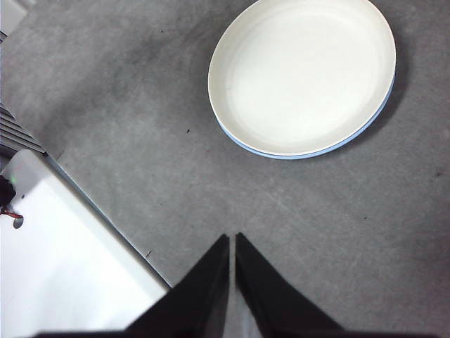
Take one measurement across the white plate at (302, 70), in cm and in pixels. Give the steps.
Physical size ≈ 20.2 cm
Opposite edges: (208, 79), (393, 79)
Size in the image = 393 - 208 = 185 px
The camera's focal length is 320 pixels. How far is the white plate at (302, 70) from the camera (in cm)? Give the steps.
Distance from the camera = focal length * physical size / size in the image = 320 * 20.2 / 185 = 34.9 cm
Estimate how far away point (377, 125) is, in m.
0.329
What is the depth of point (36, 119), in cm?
51.7
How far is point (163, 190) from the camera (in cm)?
39.4
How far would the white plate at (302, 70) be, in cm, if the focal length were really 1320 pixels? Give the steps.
Distance from the camera = focal length * physical size / size in the image = 1320 * 20.2 / 185 = 144.1 cm
